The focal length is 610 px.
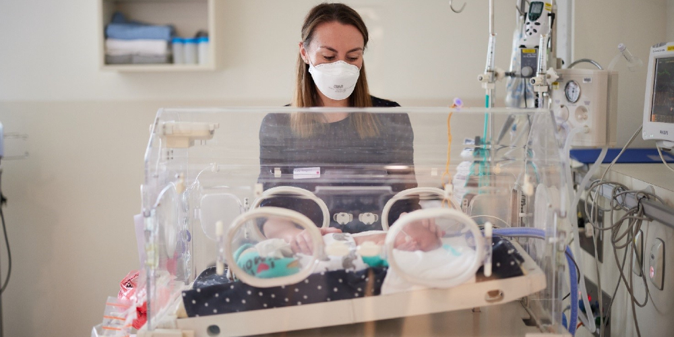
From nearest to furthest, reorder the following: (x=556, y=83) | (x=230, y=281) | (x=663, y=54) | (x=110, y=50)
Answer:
1. (x=230, y=281)
2. (x=663, y=54)
3. (x=556, y=83)
4. (x=110, y=50)

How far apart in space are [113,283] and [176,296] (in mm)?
1878

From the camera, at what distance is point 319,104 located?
1.93 m

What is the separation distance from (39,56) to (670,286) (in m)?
2.84

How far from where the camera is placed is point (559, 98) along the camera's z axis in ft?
7.48

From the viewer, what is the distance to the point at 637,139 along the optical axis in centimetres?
255

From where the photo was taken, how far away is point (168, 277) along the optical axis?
1.41 meters

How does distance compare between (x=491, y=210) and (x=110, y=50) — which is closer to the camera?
(x=491, y=210)

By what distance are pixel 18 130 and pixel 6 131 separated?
2.3 inches

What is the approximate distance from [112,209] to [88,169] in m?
0.23

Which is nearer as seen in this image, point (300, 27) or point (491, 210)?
point (491, 210)

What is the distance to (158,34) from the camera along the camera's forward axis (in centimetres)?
278

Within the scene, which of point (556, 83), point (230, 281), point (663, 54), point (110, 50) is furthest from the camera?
point (110, 50)

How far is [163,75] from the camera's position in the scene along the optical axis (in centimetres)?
298

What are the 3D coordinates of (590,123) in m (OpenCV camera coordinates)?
(0.90, -0.16, 2.17)

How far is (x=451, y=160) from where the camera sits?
1555 mm

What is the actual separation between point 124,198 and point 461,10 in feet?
6.05

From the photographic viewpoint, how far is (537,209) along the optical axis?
143 cm

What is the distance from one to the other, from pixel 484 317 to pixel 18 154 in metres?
2.53

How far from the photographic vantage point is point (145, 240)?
1307mm

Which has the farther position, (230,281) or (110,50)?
(110,50)

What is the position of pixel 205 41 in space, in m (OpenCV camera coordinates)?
(-0.61, -0.59, 2.83)

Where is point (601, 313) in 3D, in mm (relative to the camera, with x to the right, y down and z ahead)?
(816, 446, 1889)
